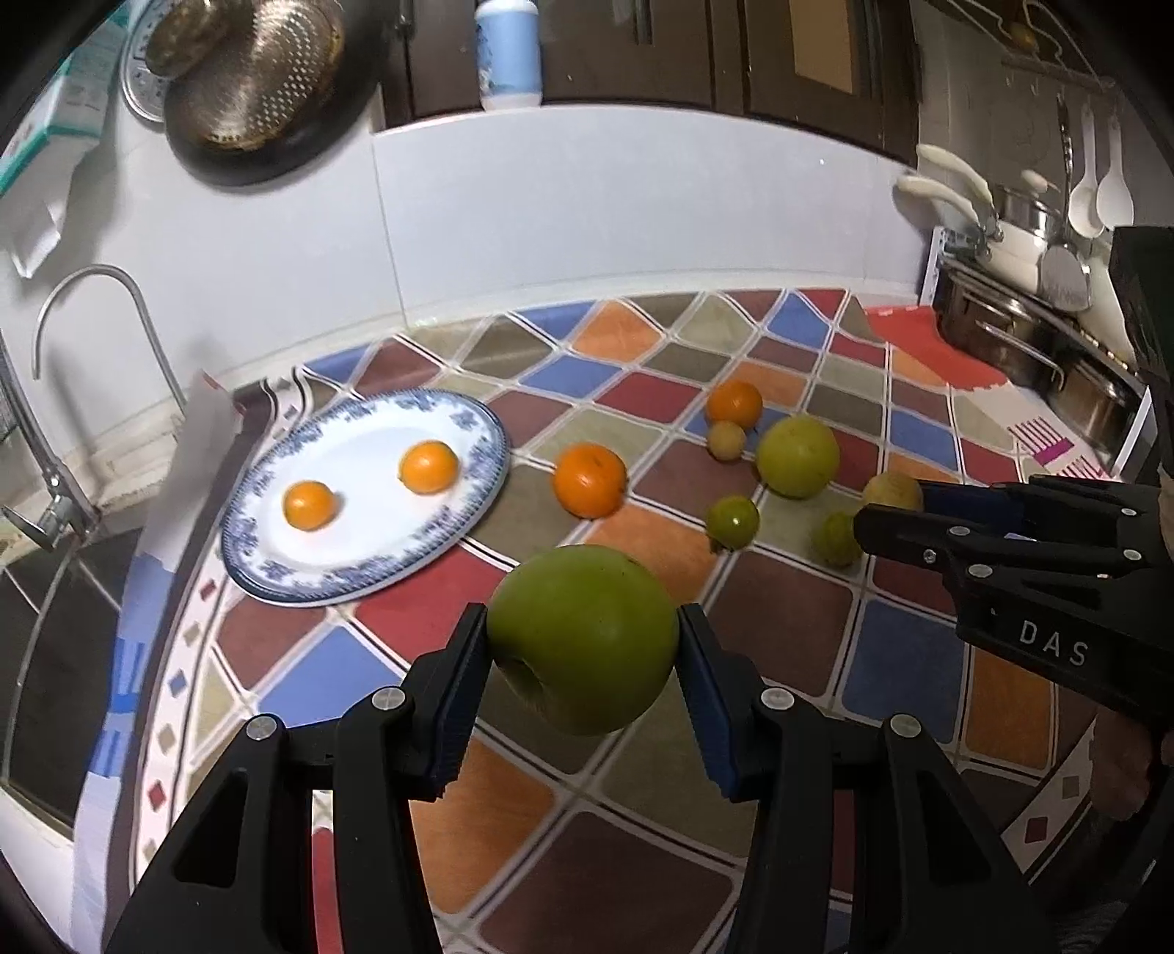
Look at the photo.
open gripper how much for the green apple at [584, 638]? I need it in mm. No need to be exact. Just about 45 millimeters.
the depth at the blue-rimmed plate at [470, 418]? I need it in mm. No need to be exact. 322 millimeters or so.
